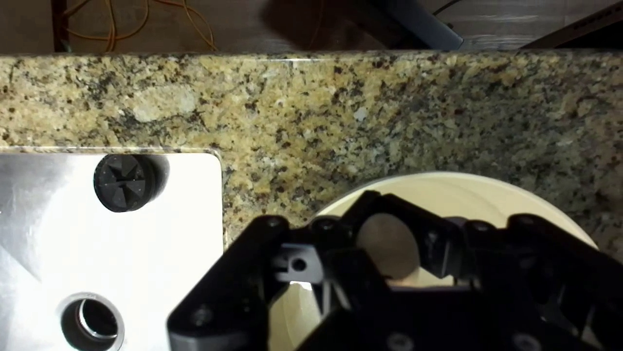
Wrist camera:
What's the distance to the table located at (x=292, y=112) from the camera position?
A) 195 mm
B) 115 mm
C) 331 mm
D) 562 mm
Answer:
C)
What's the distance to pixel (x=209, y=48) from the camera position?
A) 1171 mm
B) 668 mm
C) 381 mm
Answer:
A)
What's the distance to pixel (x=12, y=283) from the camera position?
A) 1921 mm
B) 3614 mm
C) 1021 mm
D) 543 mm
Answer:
D)
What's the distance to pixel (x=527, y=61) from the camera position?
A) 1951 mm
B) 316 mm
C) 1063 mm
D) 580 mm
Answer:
B)
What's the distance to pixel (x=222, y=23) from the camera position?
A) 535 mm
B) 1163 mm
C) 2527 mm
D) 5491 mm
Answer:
B)
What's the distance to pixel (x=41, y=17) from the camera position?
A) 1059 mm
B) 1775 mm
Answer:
A)
